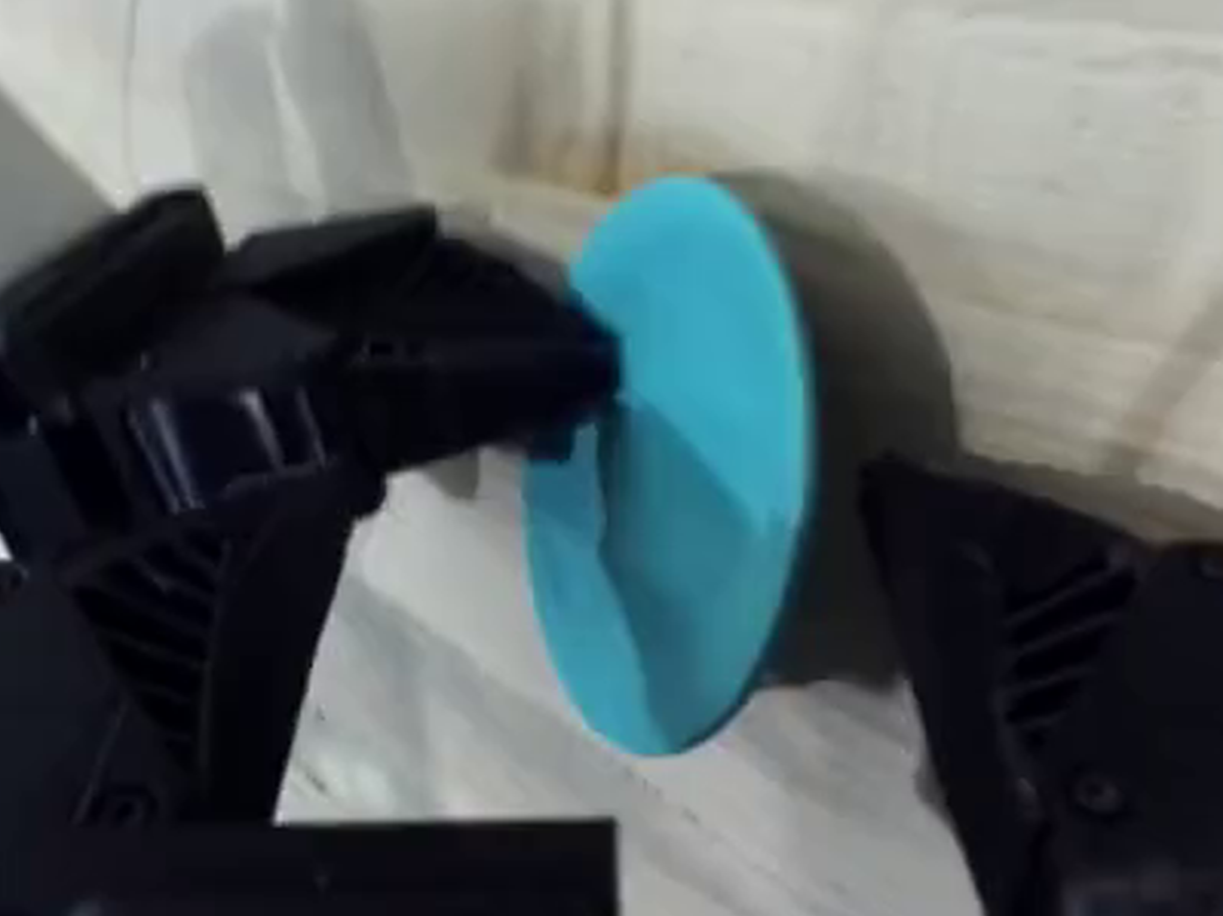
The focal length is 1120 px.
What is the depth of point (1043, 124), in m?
0.19
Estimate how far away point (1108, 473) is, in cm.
18.7
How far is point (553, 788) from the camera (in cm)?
30.4
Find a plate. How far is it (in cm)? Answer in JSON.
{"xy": [672, 470], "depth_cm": 22.6}
